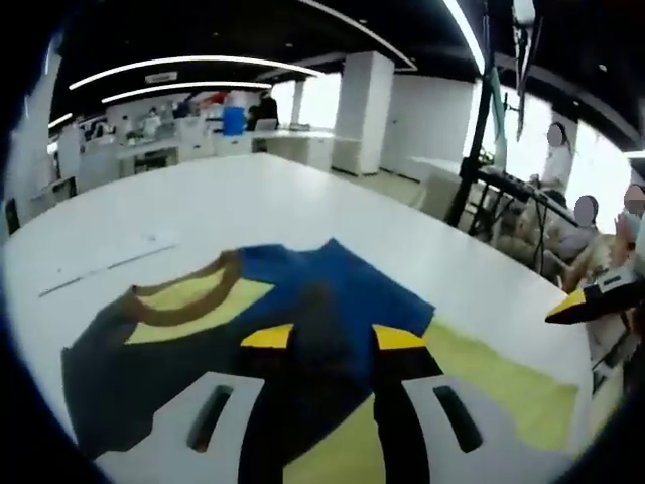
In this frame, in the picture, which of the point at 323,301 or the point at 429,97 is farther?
the point at 429,97

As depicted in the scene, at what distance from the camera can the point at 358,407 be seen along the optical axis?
106 mm

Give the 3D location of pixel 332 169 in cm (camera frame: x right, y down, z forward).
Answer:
(1.6, -138.3, 424.9)

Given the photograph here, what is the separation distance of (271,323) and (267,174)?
1.567ft

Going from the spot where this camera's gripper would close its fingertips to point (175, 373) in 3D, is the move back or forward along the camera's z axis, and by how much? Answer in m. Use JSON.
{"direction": "back", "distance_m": 0.029}

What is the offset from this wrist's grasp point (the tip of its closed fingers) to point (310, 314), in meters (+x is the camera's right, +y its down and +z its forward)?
(-0.014, 0.013, 0.045)

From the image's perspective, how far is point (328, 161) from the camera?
3050 mm

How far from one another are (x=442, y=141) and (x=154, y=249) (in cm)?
482.5

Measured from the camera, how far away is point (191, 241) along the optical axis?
24.1cm

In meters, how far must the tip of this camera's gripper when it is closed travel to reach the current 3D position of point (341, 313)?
0.05

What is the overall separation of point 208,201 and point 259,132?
9.532ft

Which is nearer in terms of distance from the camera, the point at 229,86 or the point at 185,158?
the point at 185,158

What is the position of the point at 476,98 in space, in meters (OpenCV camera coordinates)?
(2.968, -2.846, 2.922)

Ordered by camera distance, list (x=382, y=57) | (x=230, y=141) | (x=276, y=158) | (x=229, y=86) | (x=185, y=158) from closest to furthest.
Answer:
(x=276, y=158) → (x=185, y=158) → (x=230, y=141) → (x=382, y=57) → (x=229, y=86)

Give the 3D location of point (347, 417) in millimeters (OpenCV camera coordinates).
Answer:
(10, 113, 99)

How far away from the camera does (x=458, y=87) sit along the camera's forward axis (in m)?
3.09

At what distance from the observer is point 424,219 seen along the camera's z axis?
1.350 feet

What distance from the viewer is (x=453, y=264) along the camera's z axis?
0.893 ft

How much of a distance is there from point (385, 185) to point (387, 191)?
1.303 feet

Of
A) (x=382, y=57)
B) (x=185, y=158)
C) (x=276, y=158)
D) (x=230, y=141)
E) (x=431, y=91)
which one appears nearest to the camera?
(x=276, y=158)

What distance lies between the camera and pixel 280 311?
169 millimetres

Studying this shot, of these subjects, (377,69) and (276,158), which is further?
(377,69)

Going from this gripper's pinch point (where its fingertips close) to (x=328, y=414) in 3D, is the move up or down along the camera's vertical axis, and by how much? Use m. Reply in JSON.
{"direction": "down", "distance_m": 0.059}

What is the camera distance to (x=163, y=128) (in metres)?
2.52

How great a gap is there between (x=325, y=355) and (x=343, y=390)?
0.100ft

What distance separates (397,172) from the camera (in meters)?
4.68

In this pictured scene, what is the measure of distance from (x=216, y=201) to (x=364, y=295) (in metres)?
0.33
